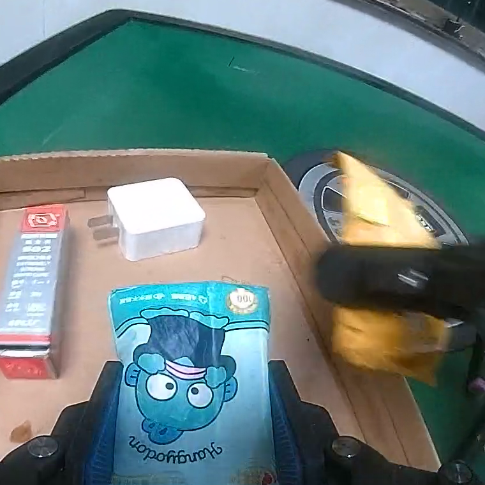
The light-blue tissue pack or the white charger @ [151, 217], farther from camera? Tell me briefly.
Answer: Farther: the white charger
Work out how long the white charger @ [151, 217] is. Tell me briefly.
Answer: Best guess, 68 millimetres.
